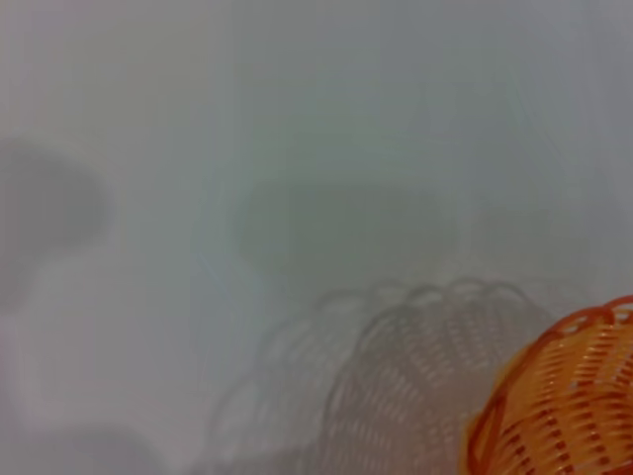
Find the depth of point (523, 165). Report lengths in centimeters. About 34.1 cm.
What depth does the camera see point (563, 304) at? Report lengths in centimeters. Depth: 33.1 cm.
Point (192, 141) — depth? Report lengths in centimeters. 21.7 cm.
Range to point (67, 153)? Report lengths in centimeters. Estimated at 18.9 cm.
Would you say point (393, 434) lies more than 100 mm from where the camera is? yes
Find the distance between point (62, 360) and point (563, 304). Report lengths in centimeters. They're about 26.1 cm apart.
